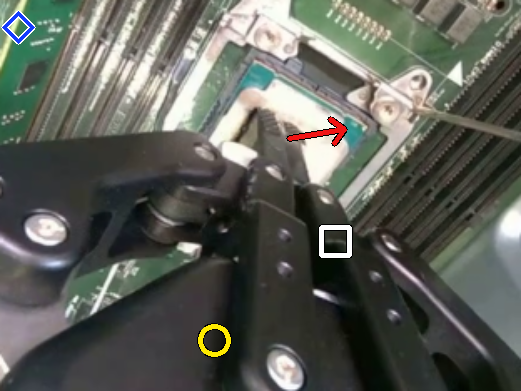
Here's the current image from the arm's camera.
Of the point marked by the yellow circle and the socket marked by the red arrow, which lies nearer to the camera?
The point marked by the yellow circle

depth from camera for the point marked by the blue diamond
Roughly 114mm

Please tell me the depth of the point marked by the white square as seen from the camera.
Roughly 106mm

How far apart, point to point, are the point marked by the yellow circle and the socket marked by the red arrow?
Roughly 107mm

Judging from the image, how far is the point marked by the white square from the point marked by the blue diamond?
Roughly 95mm

